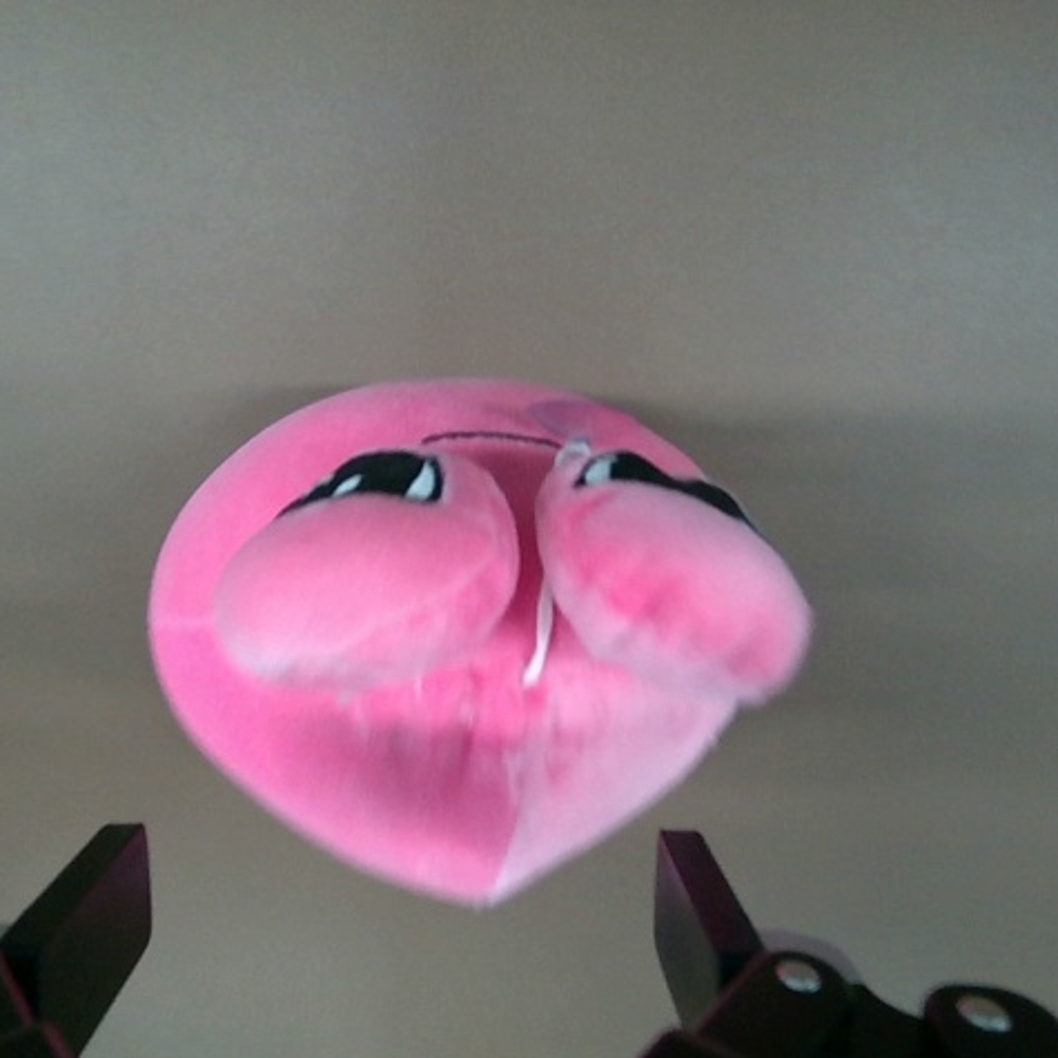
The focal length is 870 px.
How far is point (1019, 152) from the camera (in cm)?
29.0
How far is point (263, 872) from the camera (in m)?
0.363
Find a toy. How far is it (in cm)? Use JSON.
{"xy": [477, 638], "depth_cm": 15.9}
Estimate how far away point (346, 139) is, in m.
0.288
